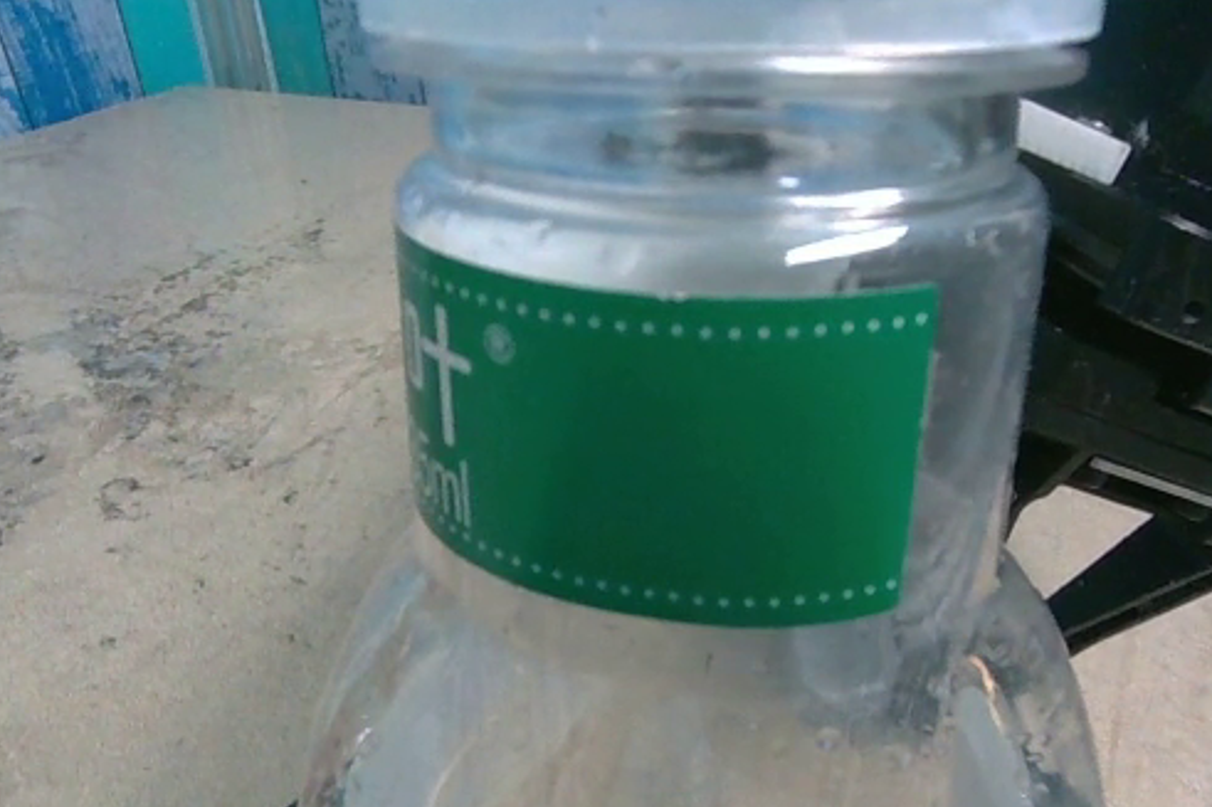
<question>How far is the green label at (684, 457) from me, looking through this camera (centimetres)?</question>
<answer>Looks like 6.2 centimetres.</answer>
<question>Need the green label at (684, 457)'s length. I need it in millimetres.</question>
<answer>Approximately 36 millimetres.</answer>
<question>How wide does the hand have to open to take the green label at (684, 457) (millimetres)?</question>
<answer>Best guess: 21 millimetres.</answer>
